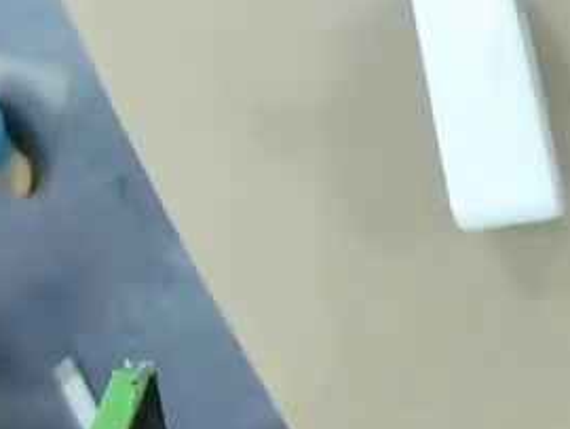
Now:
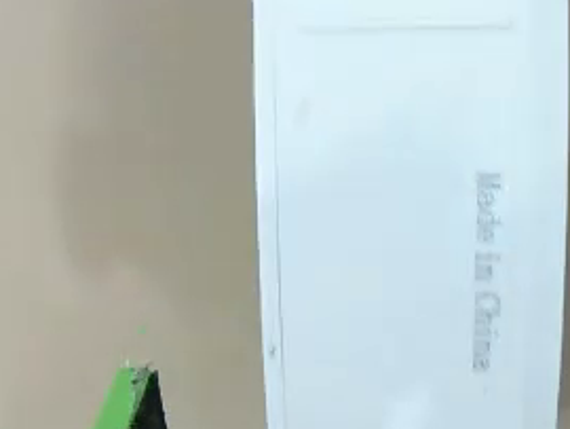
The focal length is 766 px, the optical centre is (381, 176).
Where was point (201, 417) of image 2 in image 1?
[413, 236]
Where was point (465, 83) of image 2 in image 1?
[487, 15]
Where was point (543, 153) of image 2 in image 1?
[516, 31]
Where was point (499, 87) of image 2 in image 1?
[498, 14]
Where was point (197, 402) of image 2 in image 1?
[410, 229]
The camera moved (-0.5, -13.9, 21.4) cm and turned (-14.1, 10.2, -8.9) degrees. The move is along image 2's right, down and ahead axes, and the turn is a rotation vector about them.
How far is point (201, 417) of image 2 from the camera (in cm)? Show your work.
Match in image 1: (413, 236)
Lens distortion: too large to triangulate
Depth: about 19.9 cm
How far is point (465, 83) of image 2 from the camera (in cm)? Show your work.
Match in image 1: (487, 15)
Lens distortion: small
Corrected for the turn = (487, 15) rotated by (14.1, -10.2, 8.9) degrees = (394, -184)
Parallax in y = -184 - 83 = -267 px
Pixels from centre = -184 - 176 = -360 px
Depth = (focal length * move down - pixels from centre * move ahead) / parallax = (766 * (-13.9) - (-360) * 21.4) / (-267) = (-10647.4 - (-7704)) / (-267) = -2943.4 / (-267) = 11.0 cm
